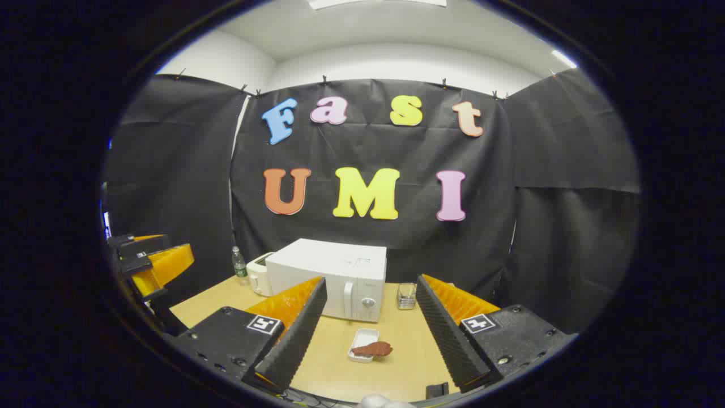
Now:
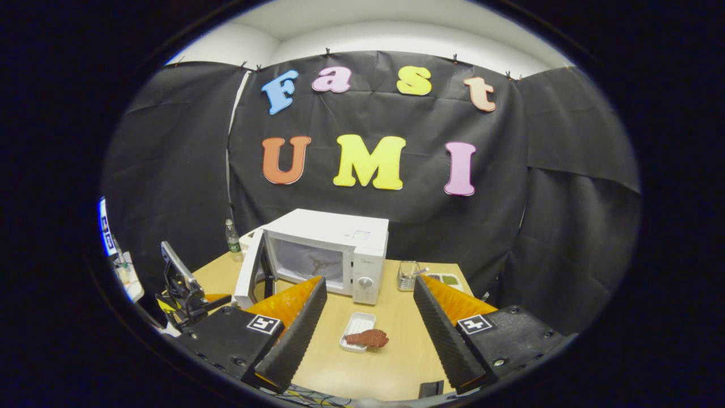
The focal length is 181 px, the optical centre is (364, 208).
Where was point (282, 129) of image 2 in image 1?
[283, 160]
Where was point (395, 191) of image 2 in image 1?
[391, 221]
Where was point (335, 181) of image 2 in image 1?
[335, 212]
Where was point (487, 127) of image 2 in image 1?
[475, 152]
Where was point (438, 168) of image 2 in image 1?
[430, 197]
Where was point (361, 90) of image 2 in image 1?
[357, 122]
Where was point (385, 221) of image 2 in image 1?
[383, 248]
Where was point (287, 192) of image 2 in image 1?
[289, 223]
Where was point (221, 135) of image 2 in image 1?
[224, 161]
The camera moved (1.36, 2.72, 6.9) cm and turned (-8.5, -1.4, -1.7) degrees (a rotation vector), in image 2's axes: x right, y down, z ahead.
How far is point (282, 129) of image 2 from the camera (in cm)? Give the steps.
Match in image 1: (283, 160)
Lens distortion: too large to triangulate
Depth ≈ 89.3 cm
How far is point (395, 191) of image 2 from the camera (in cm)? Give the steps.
Match in image 1: (391, 221)
Lens distortion: small
With the camera's turn undone = (391, 221) rotated by (8.5, 1.4, 1.7) degrees = (396, 195)
Parallax in y = 195 - 191 = 4 px, too small to triangulate
Depth ≈ 89.7 cm
